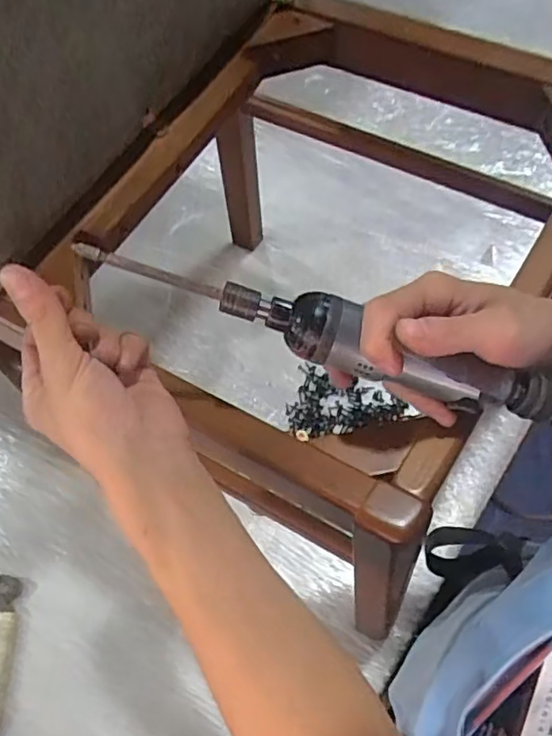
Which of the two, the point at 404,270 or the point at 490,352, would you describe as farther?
the point at 404,270

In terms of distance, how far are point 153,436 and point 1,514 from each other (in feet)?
1.960

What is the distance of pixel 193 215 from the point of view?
1.059 m

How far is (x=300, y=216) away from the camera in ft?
3.333

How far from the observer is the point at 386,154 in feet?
2.268

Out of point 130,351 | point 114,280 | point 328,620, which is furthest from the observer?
point 114,280

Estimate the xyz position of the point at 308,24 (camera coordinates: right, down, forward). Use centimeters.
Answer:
(3.3, -30.7, 60.3)

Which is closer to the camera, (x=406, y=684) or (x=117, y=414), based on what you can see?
(x=117, y=414)

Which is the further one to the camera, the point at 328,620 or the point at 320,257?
the point at 320,257

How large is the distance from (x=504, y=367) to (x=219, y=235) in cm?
79.3

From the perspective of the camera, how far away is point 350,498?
357 mm

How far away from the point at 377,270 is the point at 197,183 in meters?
0.323

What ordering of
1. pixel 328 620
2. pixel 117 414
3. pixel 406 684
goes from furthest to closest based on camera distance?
pixel 328 620, pixel 406 684, pixel 117 414

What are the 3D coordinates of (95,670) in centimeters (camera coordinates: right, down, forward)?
(-22.0, 37.0, 69.1)

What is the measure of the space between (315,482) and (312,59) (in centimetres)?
43.4

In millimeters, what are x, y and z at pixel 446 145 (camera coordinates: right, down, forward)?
(294, -372, 1075)

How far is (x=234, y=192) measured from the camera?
89.8cm

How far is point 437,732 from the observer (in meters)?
0.388

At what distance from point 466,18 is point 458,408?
1.275 m

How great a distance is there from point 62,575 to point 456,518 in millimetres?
523

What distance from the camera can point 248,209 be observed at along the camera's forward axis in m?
0.929

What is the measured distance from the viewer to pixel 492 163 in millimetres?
1034

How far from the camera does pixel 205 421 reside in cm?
39.6
